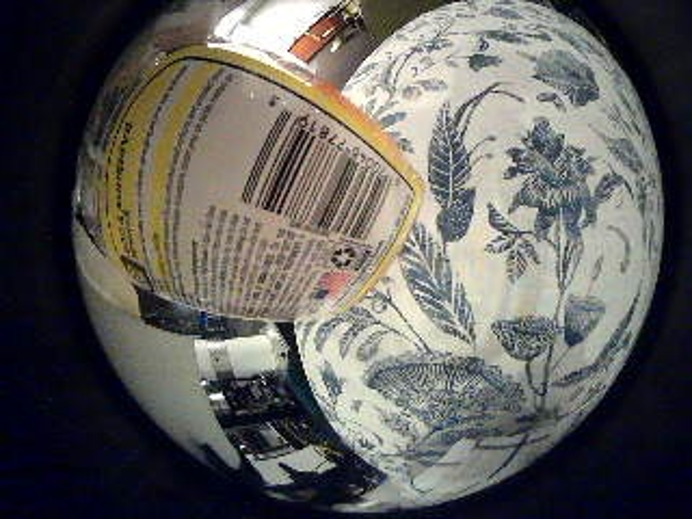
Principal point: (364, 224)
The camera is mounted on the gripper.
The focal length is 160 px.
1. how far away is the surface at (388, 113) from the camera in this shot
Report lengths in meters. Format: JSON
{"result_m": 0.152}
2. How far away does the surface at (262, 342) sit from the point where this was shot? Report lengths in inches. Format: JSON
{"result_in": 11.2}
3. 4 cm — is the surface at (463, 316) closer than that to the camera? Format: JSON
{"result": false}
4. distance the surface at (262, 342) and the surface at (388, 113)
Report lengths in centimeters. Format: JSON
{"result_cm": 51.9}
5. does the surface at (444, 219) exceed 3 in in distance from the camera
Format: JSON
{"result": true}
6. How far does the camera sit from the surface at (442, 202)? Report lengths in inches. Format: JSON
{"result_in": 4.2}
